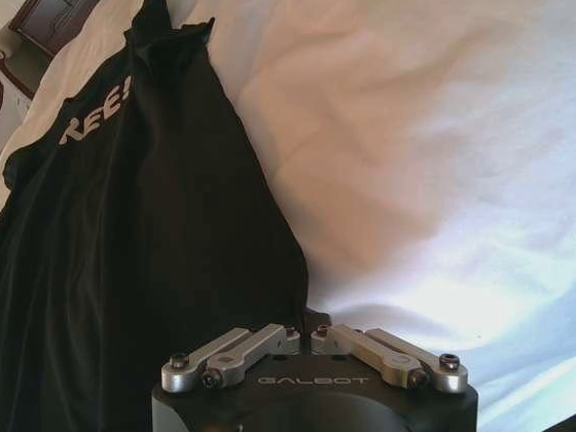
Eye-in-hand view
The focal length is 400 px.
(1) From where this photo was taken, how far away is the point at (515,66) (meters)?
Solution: Approximately 0.200 m.
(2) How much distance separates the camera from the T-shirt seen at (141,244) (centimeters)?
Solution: It's about 30.7 cm away.
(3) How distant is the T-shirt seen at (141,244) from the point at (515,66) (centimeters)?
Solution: The distance is about 26.6 cm.
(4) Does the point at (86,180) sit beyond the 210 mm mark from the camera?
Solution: yes
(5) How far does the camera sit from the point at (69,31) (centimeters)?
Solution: 281.0 cm or so.
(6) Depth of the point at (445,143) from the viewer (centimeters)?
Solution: 21.0 cm, roughly.
